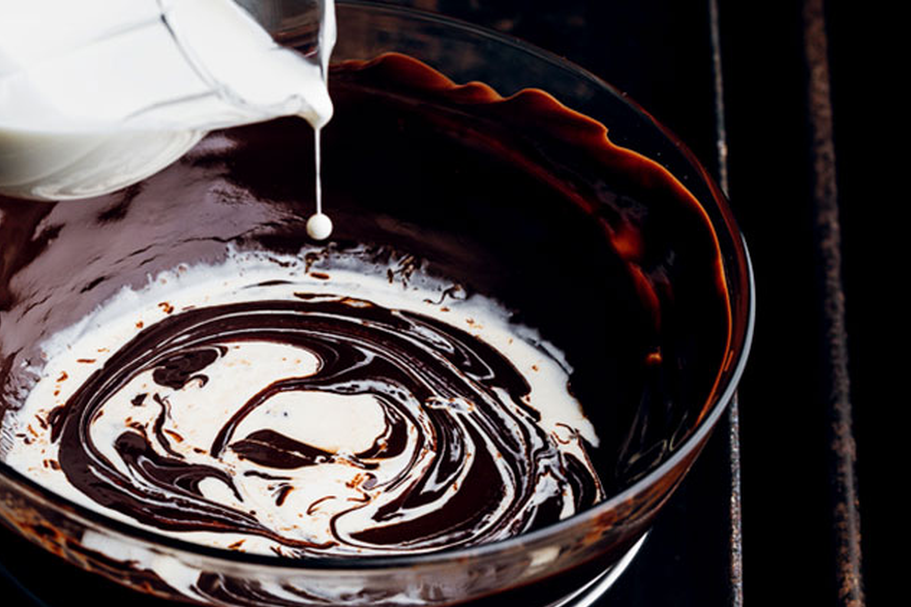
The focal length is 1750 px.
true length of the falling cream droplet at x=319, y=218 - 3 centimetres.
viewer distance to the falling cream droplet at x=319, y=218 - 43 centimetres.
